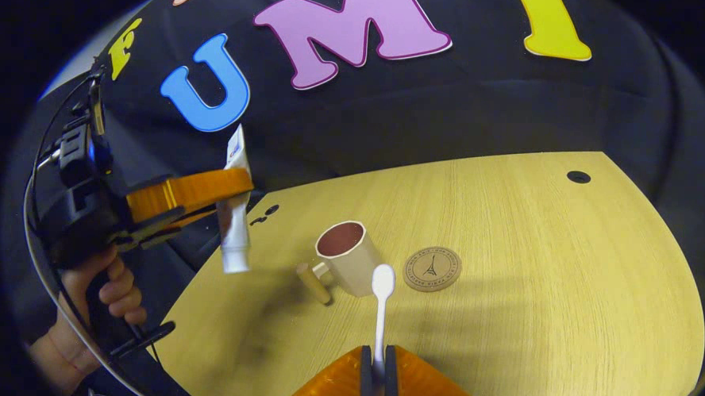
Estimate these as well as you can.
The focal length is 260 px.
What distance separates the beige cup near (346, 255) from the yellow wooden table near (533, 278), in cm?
25.6
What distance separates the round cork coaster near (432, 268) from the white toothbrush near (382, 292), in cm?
23.3
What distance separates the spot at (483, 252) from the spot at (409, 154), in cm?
38.2
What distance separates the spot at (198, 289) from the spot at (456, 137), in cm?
80.7
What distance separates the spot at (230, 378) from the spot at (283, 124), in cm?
65.8
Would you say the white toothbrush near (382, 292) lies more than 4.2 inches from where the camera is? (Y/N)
Y.
